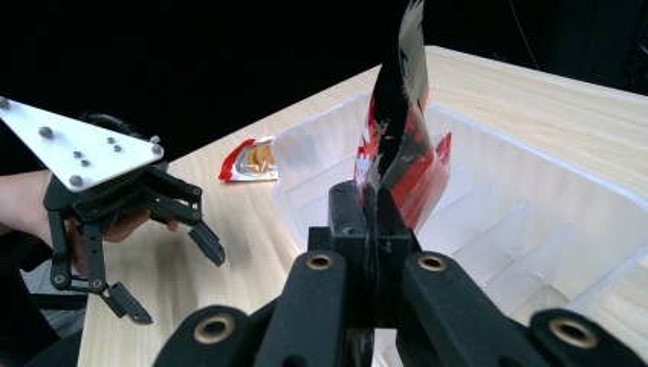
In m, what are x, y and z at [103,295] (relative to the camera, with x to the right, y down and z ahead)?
(-0.158, 0.080, 0.237)

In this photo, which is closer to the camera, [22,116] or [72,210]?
[22,116]

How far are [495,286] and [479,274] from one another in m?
0.038

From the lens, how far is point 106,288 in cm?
23.7

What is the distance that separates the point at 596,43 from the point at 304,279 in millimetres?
1403

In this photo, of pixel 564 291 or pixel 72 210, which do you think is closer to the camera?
pixel 564 291

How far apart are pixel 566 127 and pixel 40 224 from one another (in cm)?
49.0

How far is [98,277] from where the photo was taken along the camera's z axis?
0.234 metres

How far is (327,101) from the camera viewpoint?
1.736 ft

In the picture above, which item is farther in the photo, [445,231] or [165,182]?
[165,182]

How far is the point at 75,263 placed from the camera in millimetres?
238

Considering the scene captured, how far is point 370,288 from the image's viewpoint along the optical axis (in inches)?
3.13

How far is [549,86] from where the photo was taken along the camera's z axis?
404 mm

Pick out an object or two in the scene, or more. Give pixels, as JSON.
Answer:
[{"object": "packet", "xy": [396, 144]}]

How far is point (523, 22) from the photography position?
1.198 metres

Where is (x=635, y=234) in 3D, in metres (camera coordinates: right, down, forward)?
(0.150, 0.024, 0.158)

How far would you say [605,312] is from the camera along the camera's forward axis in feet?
0.675

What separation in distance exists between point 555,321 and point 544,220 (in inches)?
7.21
